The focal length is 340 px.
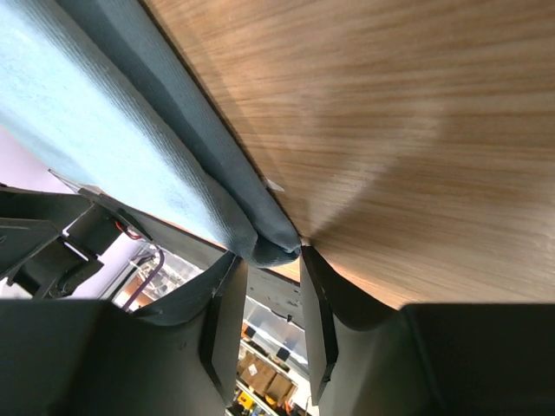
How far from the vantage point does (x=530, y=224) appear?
64mm

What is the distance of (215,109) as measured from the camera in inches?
3.94

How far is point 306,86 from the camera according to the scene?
0.07m

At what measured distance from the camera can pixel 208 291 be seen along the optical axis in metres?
0.09

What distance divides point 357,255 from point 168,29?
0.09 meters

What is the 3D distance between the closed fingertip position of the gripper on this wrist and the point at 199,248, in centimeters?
19.3

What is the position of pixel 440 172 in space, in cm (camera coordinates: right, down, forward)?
(3.2, -0.7, 6.7)

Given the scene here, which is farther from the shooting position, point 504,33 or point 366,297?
point 366,297

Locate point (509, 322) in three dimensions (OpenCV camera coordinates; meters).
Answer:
(0.023, 0.012, 0.034)

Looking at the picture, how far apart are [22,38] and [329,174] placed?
97 mm

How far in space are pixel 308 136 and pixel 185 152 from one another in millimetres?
44

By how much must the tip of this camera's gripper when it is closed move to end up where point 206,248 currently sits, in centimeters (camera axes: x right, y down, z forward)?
(-6.2, 1.9, 15.6)

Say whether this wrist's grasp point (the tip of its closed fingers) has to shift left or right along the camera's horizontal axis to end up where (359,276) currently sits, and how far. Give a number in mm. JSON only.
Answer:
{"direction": "right", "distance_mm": 36}

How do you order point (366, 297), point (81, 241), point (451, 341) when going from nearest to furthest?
point (451, 341) → point (366, 297) → point (81, 241)

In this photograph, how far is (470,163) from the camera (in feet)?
0.20

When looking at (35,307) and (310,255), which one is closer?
(35,307)

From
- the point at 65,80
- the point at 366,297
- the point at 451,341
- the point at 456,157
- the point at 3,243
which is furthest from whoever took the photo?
the point at 3,243

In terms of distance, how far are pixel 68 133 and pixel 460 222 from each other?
16.8cm

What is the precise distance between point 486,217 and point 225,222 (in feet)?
0.27

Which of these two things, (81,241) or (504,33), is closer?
(504,33)

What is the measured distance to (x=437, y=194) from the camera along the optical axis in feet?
0.24

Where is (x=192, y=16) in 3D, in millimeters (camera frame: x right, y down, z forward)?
(-19, -41, 73)

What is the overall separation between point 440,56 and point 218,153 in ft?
0.24

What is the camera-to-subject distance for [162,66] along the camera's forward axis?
8.9 centimetres

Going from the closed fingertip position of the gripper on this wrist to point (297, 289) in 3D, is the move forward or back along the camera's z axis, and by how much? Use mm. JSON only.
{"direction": "forward", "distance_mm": 74}

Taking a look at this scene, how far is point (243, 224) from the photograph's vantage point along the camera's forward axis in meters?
0.13

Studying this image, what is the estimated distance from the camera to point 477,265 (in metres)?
0.09
